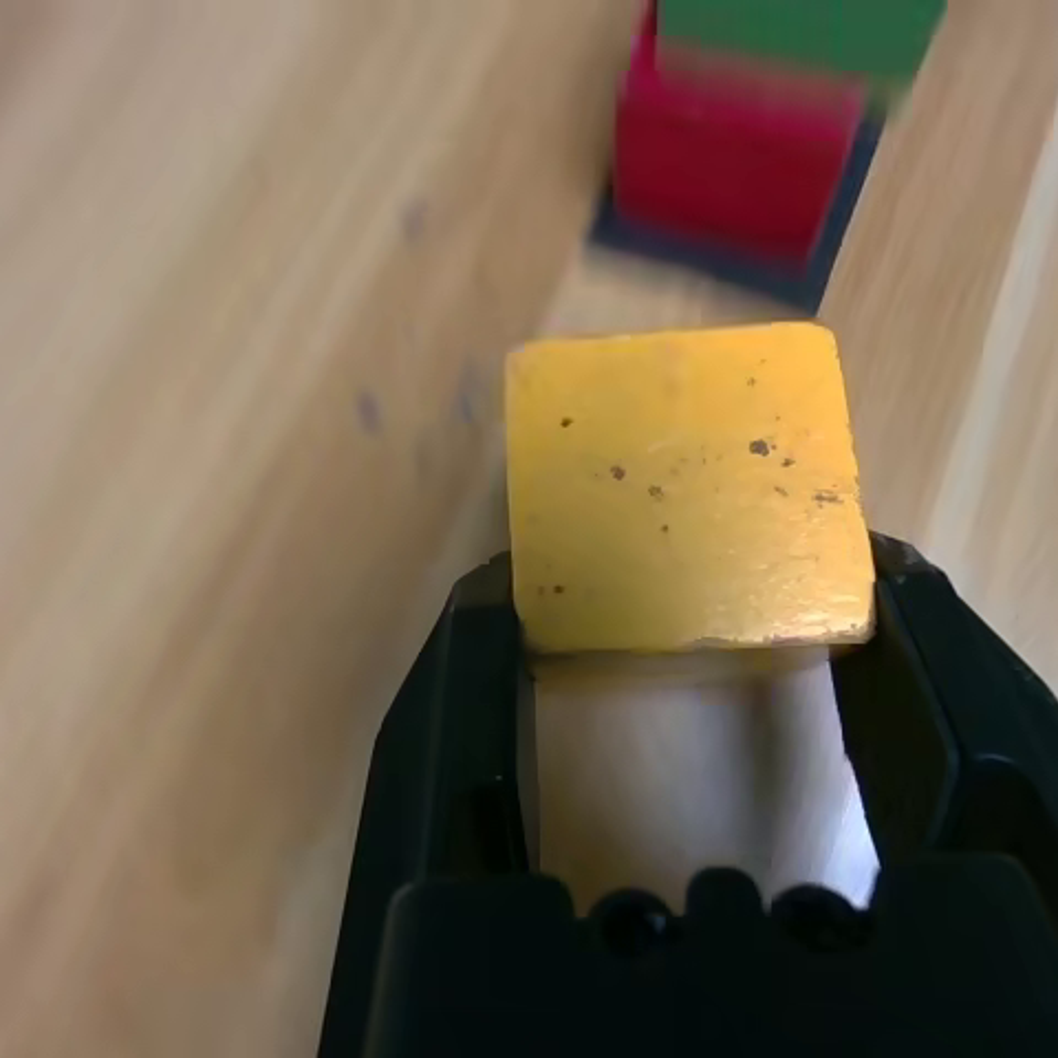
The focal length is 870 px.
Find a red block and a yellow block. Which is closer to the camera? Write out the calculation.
Red block: at (724, 164), depth ≈ 15.9 cm
Yellow block: at (684, 472), depth ≈ 10.9 cm
Compare the depths: 10.9 < 15.9
Closer to the camera: yellow block
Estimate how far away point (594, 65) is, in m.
0.198
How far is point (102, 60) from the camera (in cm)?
20.1
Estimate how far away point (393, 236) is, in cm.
18.5
